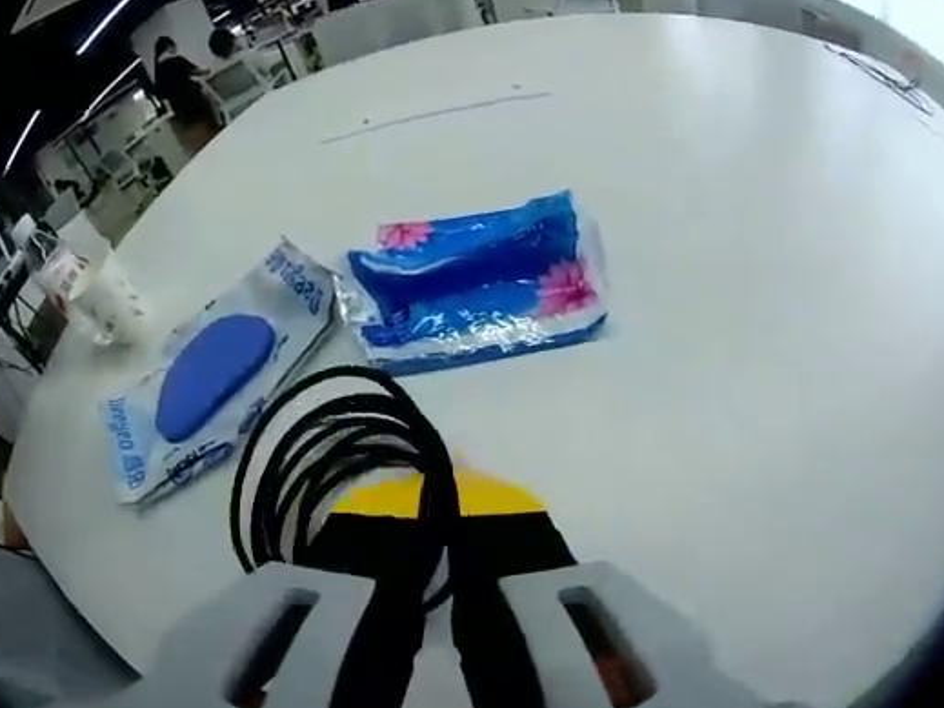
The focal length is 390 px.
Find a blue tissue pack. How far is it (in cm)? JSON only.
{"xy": [464, 290], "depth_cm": 20.2}
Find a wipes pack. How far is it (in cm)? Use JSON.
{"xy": [180, 421], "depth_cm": 20.2}
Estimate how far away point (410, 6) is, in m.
0.86
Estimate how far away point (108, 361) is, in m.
0.30
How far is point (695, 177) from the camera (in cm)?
22.4
